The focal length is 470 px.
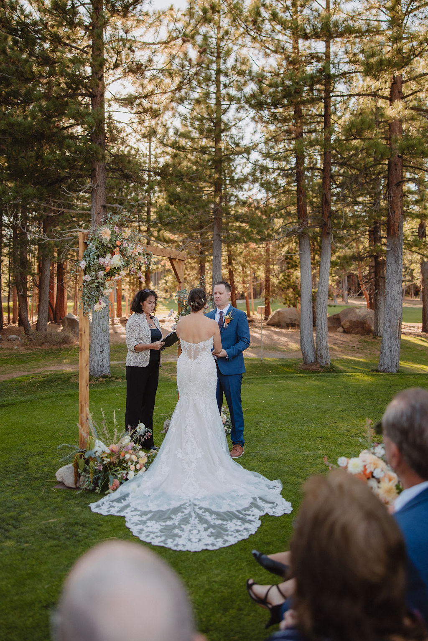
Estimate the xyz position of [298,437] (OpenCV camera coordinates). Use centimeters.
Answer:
(111, 155, 623)

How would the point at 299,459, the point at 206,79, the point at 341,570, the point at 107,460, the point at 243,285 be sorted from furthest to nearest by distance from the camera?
the point at 243,285 → the point at 206,79 → the point at 299,459 → the point at 107,460 → the point at 341,570

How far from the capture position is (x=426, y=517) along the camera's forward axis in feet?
5.69

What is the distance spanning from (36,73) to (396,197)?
8.73 metres

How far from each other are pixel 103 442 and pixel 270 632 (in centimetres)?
272

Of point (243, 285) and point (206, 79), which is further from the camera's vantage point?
point (243, 285)

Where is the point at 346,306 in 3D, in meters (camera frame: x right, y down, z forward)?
(11.51, -1.24, 41.19)

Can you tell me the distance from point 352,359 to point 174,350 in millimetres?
7362

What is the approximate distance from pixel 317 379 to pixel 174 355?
7.97 m

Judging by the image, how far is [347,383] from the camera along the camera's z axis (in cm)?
1077

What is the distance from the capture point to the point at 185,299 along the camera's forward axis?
657 cm

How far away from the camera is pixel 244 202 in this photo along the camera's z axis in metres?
15.3

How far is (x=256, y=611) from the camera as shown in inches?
106

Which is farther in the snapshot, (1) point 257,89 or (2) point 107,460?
(1) point 257,89

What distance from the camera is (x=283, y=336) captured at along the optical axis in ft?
72.5

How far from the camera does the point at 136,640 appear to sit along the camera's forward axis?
0.96m

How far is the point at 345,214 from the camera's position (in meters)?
13.5

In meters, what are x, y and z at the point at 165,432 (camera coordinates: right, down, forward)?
(-0.67, 1.55, 6.54)

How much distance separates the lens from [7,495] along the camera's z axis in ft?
14.4

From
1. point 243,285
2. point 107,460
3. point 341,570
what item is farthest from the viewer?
point 243,285

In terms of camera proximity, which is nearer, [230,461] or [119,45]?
[230,461]

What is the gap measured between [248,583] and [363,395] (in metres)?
7.15

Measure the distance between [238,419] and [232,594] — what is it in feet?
9.35
